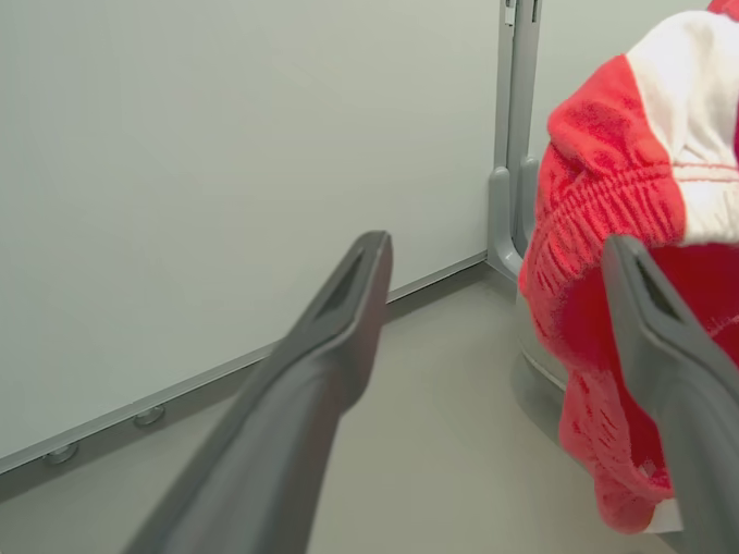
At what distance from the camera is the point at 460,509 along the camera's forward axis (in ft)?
2.093

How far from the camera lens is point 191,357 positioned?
0.745 meters

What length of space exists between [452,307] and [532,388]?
0.721ft

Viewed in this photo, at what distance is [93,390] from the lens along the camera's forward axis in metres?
0.699

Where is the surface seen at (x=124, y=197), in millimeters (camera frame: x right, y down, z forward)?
(-251, -85, 604)

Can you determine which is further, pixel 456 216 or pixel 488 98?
pixel 456 216

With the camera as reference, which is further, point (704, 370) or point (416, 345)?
point (416, 345)

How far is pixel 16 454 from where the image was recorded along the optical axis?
69.5 cm

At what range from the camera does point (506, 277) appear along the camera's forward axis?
3.231ft

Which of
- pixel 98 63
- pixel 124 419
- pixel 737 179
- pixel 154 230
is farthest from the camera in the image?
pixel 124 419

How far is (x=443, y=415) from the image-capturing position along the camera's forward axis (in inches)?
29.64

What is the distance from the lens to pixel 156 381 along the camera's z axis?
739mm

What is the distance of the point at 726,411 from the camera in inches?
2.50

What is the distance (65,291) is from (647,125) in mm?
632

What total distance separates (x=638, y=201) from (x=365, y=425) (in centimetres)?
67.2

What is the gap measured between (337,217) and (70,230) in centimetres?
29.9

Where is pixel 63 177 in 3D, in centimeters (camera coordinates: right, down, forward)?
(-29.2, -9.8, 56.6)
